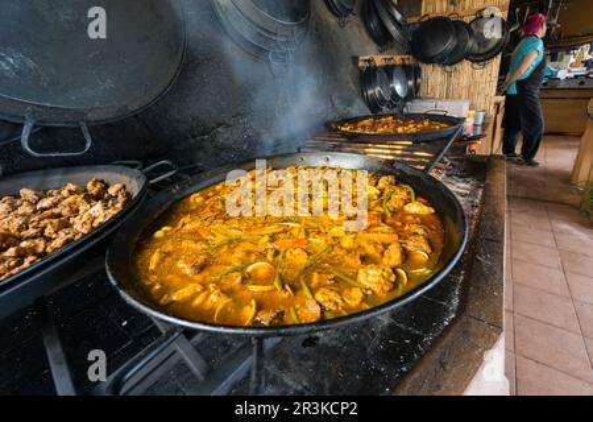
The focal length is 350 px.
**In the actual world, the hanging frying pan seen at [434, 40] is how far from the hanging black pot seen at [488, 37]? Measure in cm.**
Approx. 48.6 centimetres

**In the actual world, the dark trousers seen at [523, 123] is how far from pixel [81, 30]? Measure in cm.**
Approx. 386.7 centimetres

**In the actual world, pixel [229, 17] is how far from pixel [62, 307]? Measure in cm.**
Approx. 136.7 centimetres

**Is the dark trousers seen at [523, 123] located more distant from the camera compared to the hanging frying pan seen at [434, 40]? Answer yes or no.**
Yes

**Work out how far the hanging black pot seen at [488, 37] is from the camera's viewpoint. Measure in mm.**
Approx. 3097 millimetres

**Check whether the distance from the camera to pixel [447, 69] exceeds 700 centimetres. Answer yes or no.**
No

